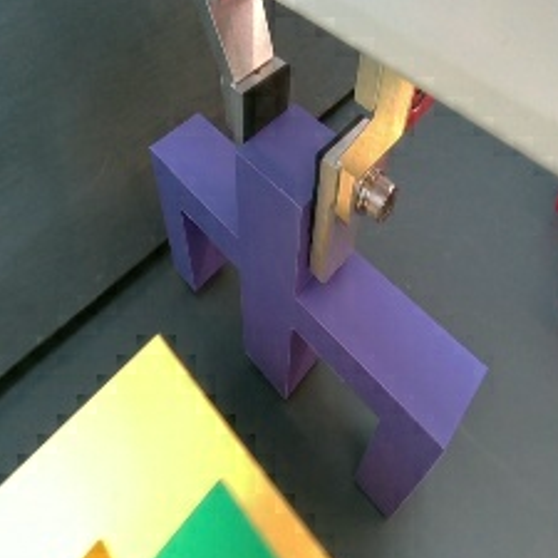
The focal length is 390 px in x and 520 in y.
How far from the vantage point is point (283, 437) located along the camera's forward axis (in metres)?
0.19

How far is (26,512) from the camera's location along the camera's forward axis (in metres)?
0.12

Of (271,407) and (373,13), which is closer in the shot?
(373,13)

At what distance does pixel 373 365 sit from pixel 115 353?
14.8 centimetres

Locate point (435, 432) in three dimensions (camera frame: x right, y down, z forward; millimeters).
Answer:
(52, 38, 128)

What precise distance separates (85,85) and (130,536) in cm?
18.9

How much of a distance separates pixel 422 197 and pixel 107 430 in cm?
23.3

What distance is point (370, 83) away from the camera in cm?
11.3

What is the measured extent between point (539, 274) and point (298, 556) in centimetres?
21.1

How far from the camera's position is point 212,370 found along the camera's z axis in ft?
0.69

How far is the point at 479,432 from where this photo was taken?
0.19 metres

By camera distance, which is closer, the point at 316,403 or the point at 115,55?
the point at 316,403

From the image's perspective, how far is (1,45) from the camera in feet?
0.66

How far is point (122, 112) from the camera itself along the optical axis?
0.762 feet

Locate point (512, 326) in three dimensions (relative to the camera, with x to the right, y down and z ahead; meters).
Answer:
(0.134, 0.020, 0.224)

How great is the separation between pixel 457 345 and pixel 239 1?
11.9cm

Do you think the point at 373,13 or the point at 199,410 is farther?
the point at 199,410

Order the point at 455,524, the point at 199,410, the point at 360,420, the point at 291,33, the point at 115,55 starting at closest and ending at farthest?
the point at 199,410
the point at 455,524
the point at 360,420
the point at 115,55
the point at 291,33

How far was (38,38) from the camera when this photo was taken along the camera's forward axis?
20.9 centimetres

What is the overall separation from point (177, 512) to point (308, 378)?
0.10 metres

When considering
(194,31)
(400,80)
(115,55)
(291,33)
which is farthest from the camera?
(291,33)

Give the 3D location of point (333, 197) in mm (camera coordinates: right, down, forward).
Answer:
(17, -19, 120)

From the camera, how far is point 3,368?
0.20m
